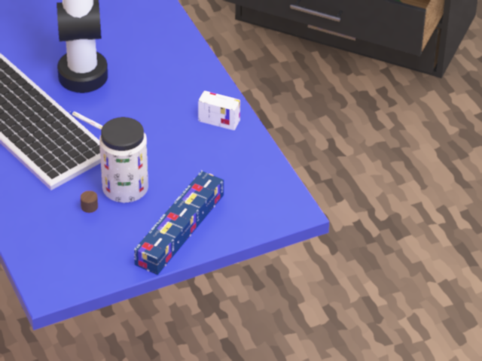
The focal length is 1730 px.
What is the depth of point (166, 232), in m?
2.80
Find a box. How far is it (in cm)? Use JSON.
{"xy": [219, 110], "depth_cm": 300.6}
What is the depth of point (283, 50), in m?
4.54
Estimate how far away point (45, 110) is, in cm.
303.4
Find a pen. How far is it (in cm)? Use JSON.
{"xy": [86, 119], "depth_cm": 303.2}
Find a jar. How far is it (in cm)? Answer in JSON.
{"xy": [123, 159], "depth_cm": 282.0}
